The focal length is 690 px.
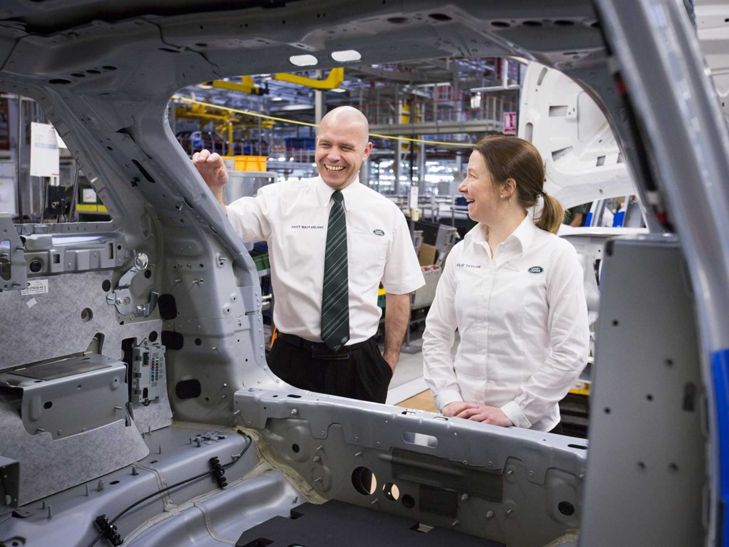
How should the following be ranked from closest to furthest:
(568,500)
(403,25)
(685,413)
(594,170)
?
(685,413) → (403,25) → (568,500) → (594,170)

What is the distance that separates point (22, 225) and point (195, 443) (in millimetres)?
975

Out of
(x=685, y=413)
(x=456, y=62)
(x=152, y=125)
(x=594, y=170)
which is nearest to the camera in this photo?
(x=685, y=413)

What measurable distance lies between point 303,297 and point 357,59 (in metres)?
1.46

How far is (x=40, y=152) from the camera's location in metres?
4.52

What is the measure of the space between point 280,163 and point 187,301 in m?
13.4

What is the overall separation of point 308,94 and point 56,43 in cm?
1871

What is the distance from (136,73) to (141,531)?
1.43 m

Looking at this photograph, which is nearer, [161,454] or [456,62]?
[161,454]

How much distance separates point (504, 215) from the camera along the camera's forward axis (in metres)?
2.42

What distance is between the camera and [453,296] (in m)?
2.55

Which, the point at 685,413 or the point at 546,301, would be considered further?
the point at 546,301

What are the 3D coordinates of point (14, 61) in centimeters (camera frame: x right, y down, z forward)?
(-109, -66, 215)

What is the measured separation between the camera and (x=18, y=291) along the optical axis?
2207 millimetres

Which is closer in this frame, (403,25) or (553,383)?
(403,25)

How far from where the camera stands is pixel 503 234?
242 cm

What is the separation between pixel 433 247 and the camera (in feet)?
27.9

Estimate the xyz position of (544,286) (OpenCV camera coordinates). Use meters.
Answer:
(0.60, 0.04, 2.32)

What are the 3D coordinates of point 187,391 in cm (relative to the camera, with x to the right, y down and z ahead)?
(-71, 47, 279)

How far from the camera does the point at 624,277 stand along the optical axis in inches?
51.4

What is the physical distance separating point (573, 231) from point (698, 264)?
3855mm

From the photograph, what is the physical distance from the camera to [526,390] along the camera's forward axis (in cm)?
227

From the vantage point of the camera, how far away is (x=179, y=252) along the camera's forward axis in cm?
271
